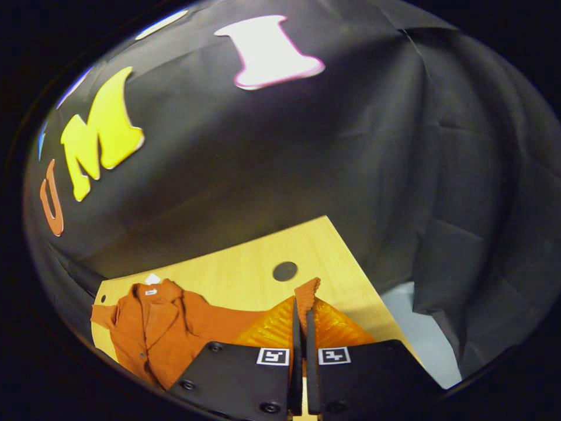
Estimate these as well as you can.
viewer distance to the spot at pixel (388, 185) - 46.0 cm
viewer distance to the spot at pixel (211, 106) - 30.5 cm
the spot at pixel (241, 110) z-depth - 32.0 cm
